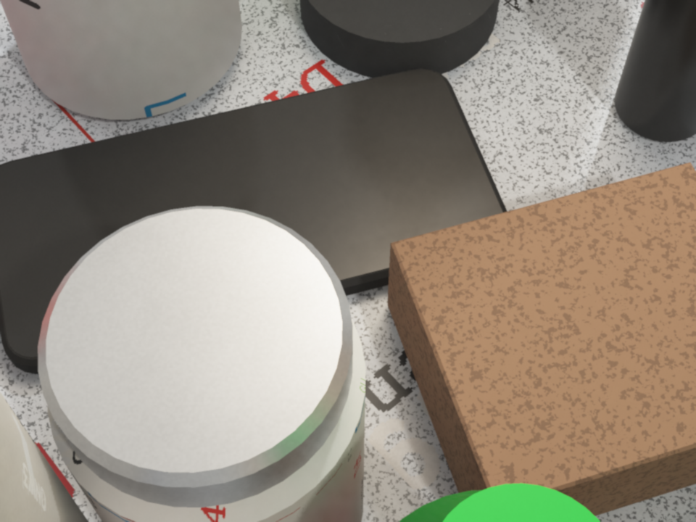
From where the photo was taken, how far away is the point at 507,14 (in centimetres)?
38.5

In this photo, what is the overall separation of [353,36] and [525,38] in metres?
0.065

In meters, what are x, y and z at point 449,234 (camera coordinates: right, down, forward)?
(0.028, -0.007, 0.294)

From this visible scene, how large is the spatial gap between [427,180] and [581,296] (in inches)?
2.89

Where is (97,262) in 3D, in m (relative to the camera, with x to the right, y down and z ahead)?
(-0.049, 0.000, 0.212)

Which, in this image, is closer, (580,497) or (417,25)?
(580,497)

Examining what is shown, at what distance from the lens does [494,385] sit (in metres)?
0.270

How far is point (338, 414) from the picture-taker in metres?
0.206

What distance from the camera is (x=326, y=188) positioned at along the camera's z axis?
1.103ft

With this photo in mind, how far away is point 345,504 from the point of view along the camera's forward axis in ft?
0.788

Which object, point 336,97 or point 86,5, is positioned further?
point 336,97

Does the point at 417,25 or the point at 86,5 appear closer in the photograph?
the point at 86,5

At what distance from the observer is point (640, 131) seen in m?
0.353

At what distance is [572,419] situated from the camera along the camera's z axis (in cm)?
26.6

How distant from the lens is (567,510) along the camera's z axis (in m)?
0.166

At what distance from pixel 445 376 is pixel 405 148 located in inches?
3.81

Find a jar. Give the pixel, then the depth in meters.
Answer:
[206, 374], 0.199 meters

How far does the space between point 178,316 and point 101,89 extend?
0.156 metres
